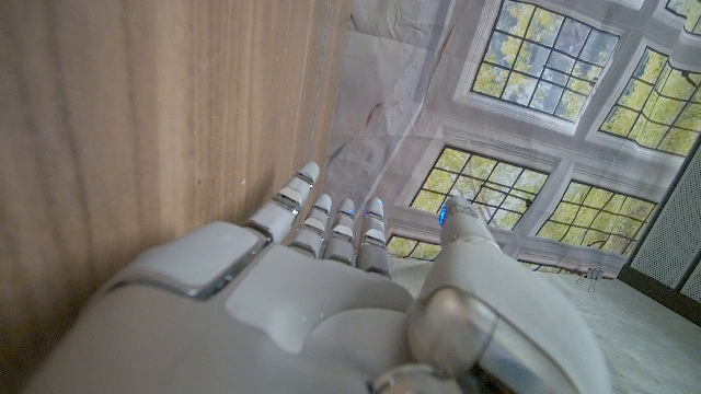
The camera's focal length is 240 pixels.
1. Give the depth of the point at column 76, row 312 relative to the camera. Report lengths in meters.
0.062
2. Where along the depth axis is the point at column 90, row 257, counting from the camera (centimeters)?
6.2
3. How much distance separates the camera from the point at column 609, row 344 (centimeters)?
71.0
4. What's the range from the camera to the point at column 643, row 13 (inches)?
19.4
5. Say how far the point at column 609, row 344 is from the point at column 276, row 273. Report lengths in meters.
1.060
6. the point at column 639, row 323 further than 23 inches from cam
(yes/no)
yes
